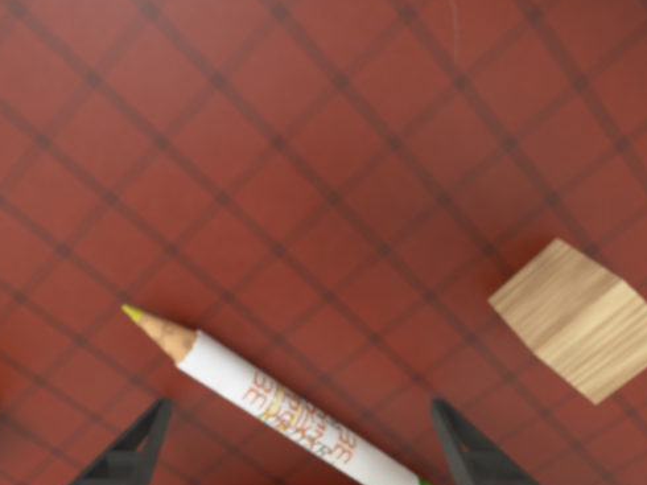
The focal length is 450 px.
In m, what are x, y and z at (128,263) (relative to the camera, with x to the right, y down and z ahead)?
(-0.044, 0.005, 0.097)

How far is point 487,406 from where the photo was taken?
0.123 meters

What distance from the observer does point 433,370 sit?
0.384 feet

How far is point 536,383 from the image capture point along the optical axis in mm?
122

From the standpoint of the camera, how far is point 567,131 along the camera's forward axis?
9.7 cm

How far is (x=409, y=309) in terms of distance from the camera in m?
0.109

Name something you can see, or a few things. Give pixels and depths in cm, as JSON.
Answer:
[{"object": "pen", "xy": [291, 415], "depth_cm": 10.7}, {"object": "cube", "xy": [582, 320], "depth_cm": 9.0}]

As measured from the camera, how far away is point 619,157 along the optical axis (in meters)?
0.100

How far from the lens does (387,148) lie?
0.094 metres

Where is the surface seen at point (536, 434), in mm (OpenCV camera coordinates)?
(57, 52, 129)

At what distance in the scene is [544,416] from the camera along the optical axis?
4.98 inches
